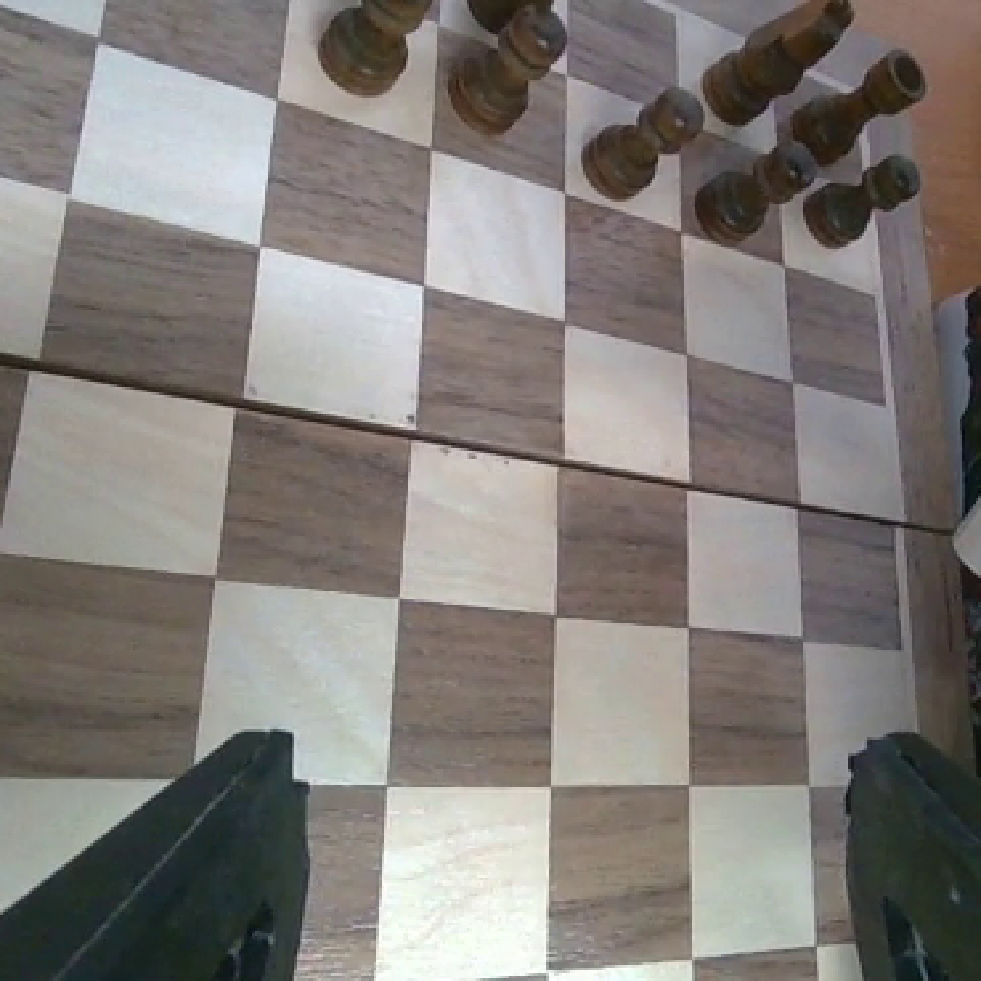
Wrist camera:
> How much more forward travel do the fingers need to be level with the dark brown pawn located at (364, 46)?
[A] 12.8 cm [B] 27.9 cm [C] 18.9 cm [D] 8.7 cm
A
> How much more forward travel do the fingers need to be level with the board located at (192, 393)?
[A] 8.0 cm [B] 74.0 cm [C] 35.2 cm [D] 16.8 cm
A
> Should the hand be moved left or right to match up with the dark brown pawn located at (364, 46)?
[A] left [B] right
A
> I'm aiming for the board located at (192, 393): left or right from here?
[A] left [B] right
A
